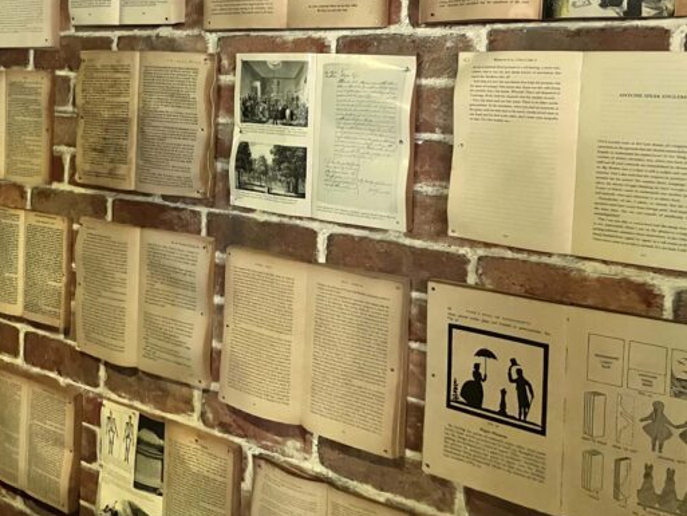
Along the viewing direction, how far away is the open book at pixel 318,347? Roughly 1.4 meters.
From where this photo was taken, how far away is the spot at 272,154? The depth is 1.4 meters.
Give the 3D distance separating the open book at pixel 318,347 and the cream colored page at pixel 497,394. roughly 0.2 meters
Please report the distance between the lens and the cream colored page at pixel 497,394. Roughly 1.3 meters.
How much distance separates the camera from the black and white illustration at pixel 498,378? The camera is 1.3 meters from the black and white illustration at pixel 498,378.
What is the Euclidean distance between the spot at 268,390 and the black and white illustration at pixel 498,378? Straight line: 0.3 meters.
